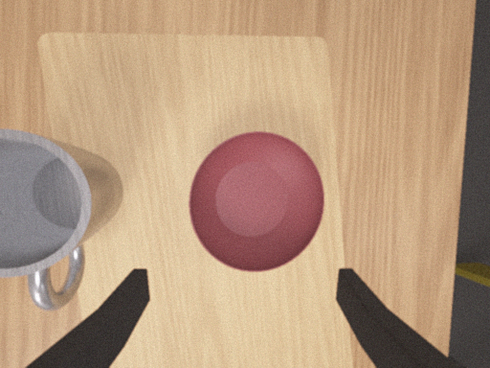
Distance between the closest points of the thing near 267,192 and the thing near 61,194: 0.05 m
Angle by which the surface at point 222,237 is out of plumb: 51 deg
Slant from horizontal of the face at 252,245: 37 deg
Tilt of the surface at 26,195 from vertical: 4 deg
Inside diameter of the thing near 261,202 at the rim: 0.11 m
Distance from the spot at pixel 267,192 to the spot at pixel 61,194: 0.16 m
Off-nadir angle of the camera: 13 deg
